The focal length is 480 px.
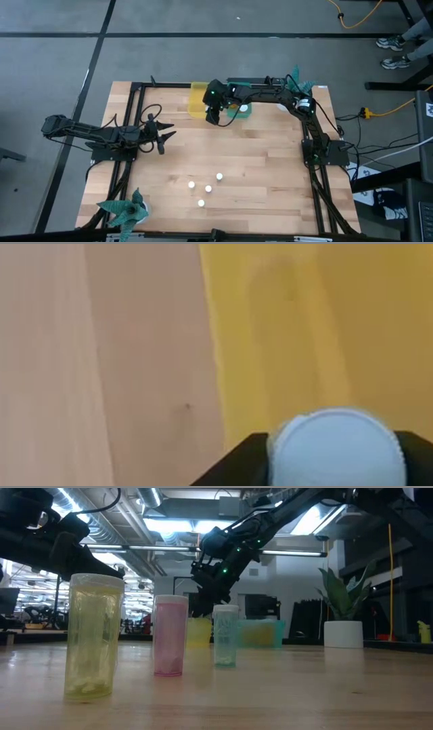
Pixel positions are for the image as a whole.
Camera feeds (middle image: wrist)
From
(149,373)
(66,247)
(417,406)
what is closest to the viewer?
(417,406)

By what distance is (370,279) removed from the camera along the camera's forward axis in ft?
0.63

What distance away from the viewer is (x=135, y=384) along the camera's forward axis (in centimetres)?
19.3

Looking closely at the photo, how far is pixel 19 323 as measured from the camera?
8.24 inches

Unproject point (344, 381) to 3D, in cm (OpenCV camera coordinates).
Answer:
(5.1, 0.7, 18.0)

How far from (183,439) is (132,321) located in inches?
2.13

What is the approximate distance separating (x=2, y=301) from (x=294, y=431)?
16.1 cm

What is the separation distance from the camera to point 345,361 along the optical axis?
0.18 metres

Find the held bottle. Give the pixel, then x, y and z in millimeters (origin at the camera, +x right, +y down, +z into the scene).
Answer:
(337, 476), at (24, 23, 92)

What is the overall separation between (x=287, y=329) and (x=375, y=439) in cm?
10.2

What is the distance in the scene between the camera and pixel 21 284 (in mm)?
215

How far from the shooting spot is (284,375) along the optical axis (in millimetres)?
185

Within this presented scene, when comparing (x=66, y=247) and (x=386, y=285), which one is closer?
(x=386, y=285)

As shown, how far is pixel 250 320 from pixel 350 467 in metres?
0.11

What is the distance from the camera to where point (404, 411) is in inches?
6.83

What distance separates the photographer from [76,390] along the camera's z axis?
0.20 meters

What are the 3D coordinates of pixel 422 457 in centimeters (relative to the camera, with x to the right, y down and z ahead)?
(3.9, 1.8, 8.5)

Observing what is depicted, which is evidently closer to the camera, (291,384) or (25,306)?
(291,384)
